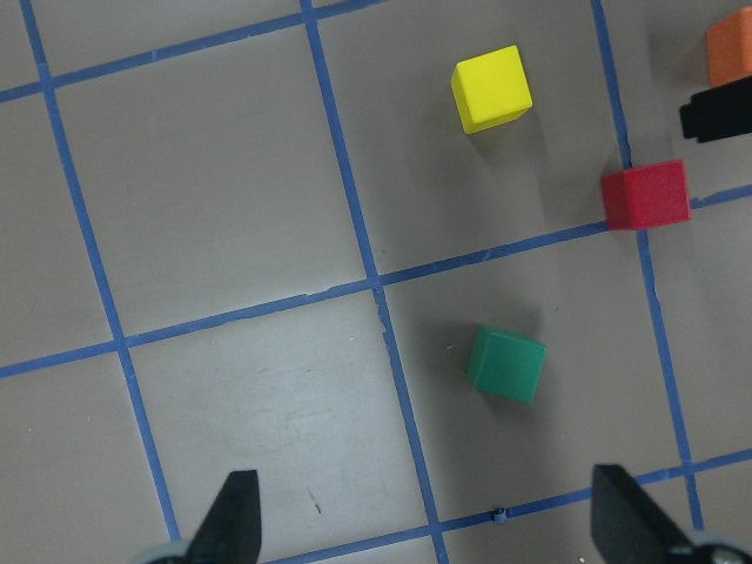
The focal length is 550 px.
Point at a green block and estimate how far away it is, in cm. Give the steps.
Pixel: (505, 367)
Edge pixels: (471, 354), (539, 372)
Span in pixels = sqrt((539 - 471)**2 + (372 - 354)**2) = 70 px
Real span ~ 5.8 cm
Distance from the camera = focal length * real span / span in pixels = 550 * 5.8 / 70 = 45.6 cm
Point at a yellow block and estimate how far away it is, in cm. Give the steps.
Pixel: (489, 82)
Edge pixels: (455, 100), (525, 79)
Span in pixels = sqrt((525 - 455)**2 + (100 - 79)**2) = 73 px
Real span ~ 5.7 cm
Distance from the camera = focal length * real span / span in pixels = 550 * 5.7 / 73 = 42.9 cm
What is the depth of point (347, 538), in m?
0.521
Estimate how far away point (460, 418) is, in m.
0.509
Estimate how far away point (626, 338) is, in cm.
49.9
